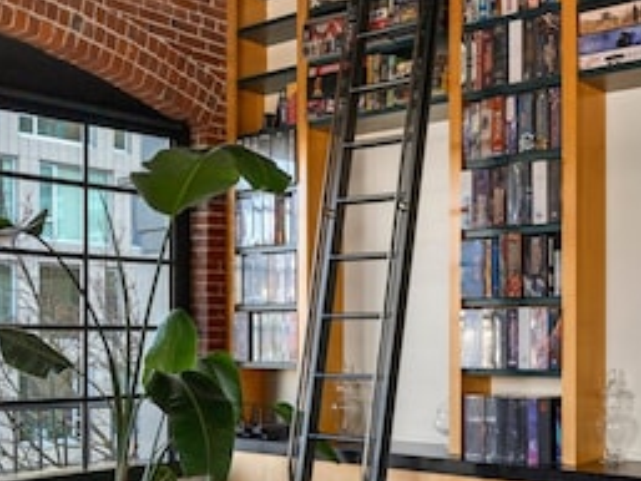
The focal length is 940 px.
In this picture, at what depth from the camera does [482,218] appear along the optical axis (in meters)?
4.66

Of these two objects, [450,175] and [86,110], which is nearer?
[450,175]

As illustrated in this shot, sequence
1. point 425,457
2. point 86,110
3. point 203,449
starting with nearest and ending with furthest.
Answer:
point 203,449, point 425,457, point 86,110

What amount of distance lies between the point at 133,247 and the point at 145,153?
1.98ft

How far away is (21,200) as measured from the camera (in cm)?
551

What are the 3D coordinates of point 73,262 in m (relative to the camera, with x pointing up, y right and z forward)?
(-0.14, -1.36, 5.65)

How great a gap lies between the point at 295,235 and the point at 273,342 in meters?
0.68

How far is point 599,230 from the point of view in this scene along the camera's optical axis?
4402 mm

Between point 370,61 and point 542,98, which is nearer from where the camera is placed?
point 542,98

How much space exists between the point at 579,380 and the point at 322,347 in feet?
4.50

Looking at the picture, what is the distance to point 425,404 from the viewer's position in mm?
5233

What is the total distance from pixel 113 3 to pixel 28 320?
184 cm

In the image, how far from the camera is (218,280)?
6.18 meters

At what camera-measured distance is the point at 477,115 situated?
4717 millimetres

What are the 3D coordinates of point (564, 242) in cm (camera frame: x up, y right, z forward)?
(-1, 113, 425)

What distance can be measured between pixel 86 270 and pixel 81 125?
2.76ft

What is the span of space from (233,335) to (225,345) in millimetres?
101

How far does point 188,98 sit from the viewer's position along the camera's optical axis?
6001 mm

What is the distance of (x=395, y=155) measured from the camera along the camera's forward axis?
5523 mm

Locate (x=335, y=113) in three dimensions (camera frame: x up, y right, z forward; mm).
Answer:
(684, 96, 5208)

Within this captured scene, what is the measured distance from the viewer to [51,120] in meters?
5.67

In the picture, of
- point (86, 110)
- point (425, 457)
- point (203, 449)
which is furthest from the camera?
point (86, 110)

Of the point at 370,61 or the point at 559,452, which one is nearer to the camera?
the point at 559,452
